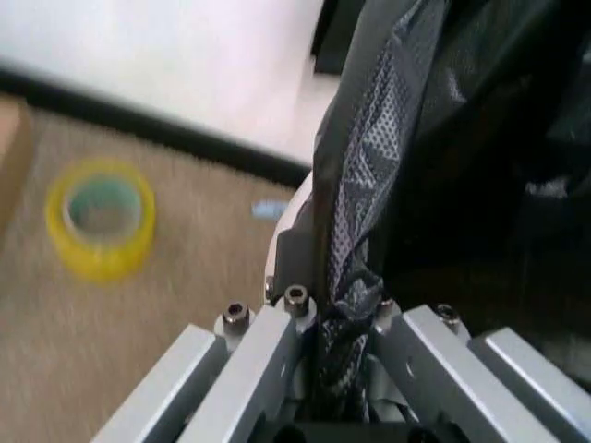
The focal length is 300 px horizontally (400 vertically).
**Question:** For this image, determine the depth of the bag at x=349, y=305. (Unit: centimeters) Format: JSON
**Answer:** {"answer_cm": 8.6}

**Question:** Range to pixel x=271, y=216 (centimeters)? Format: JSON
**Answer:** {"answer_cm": 53.2}

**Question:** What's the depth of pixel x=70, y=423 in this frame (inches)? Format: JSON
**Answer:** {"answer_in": 12.1}

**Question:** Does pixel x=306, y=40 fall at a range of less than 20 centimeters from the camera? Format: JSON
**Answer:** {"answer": false}

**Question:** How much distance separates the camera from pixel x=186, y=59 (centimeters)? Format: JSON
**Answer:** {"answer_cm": 41.7}

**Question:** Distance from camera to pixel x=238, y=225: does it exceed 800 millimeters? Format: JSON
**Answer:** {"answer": false}

